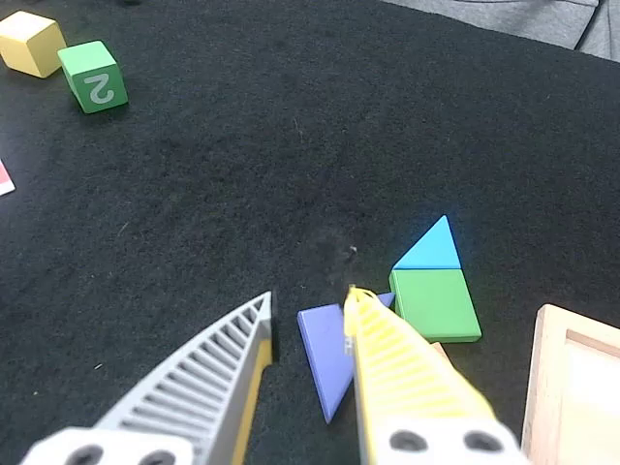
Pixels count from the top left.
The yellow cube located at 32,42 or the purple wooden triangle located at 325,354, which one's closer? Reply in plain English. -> Looking at the purple wooden triangle located at 325,354 and the yellow cube located at 32,42, what sits nearer the lens is the purple wooden triangle.
